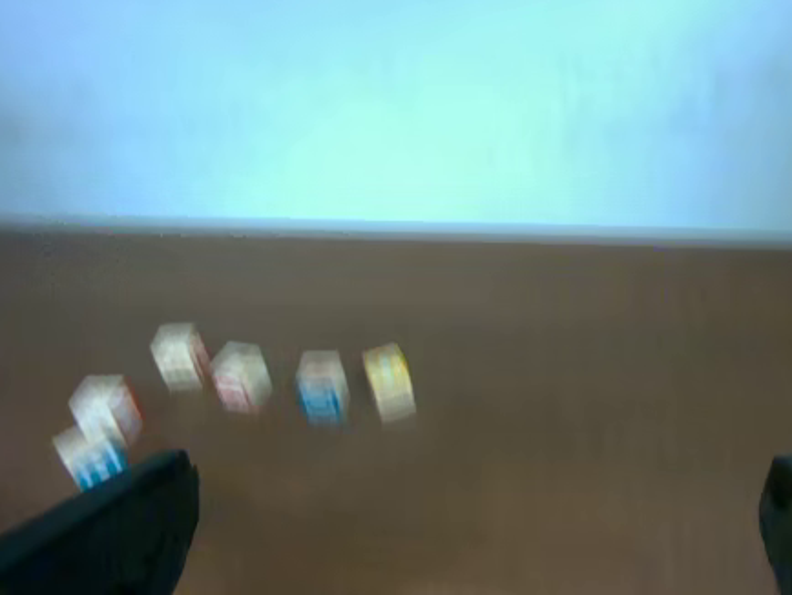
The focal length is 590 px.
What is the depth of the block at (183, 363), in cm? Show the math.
Physical span ~ 6.4 cm
Endpoints: (168, 325), (194, 390)
Apparent span = sqrt((194 - 168)**2 + (390 - 325)**2) = 70 px
Depth = focal length * physical span / apparent span = 590 * 6.4 / 70 = 53.9 cm
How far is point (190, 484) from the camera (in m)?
0.09
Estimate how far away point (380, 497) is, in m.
0.41
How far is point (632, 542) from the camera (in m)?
0.37
